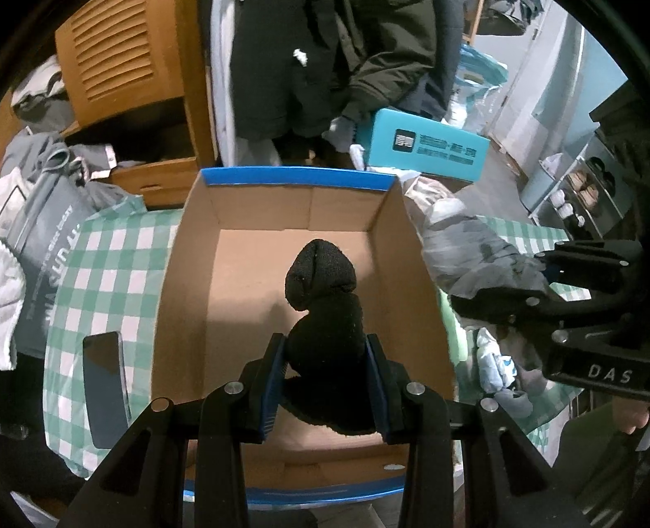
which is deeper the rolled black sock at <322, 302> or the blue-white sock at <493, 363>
It would be the blue-white sock.
